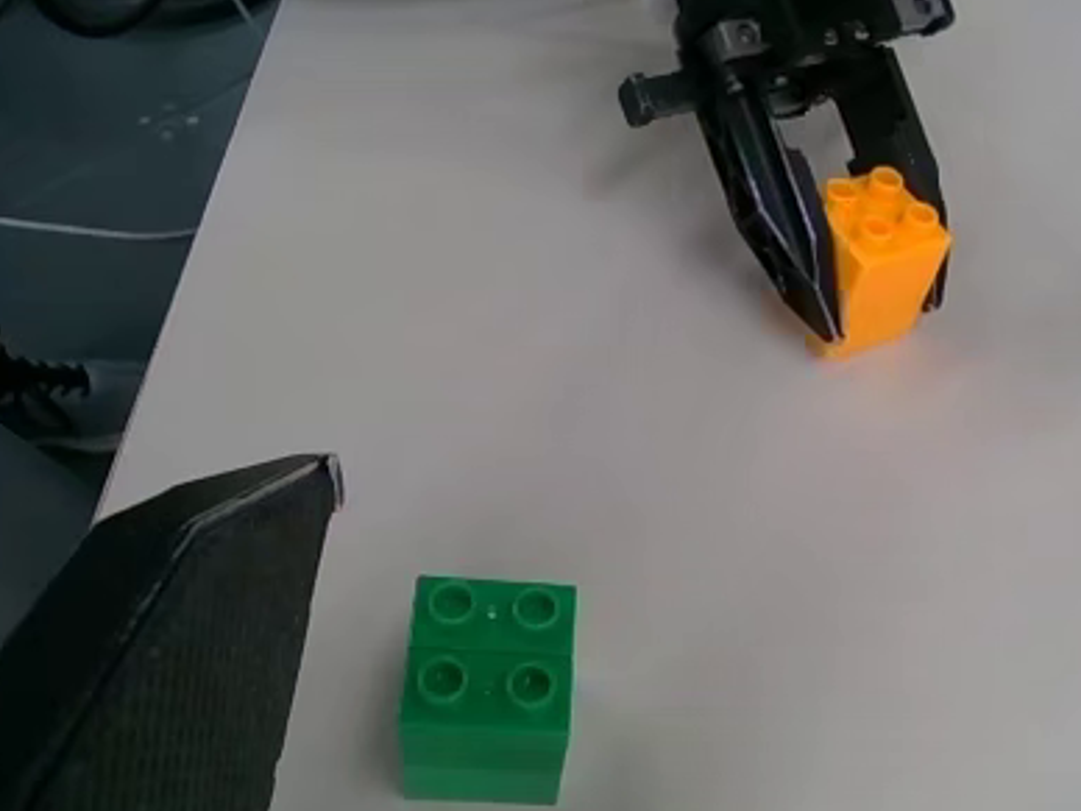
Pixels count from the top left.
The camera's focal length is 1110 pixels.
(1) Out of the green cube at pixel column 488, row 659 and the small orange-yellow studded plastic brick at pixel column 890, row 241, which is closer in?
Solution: Comparing the green cube at pixel column 488, row 659 and the small orange-yellow studded plastic brick at pixel column 890, row 241, the smaller distance from the camera belongs to the green cube.
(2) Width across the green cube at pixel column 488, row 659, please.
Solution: Edge to edge, the green cube at pixel column 488, row 659 spans 2.9 cm.
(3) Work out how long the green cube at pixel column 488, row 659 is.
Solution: Measured along its longest side, the green cube at pixel column 488, row 659 is about 4.4 cm.
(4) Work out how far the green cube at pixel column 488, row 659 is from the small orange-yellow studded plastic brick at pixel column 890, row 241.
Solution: The vector from the green cube at pixel column 488, row 659 to the small orange-yellow studded plastic brick at pixel column 890, row 241 has a length of 15.1 cm.
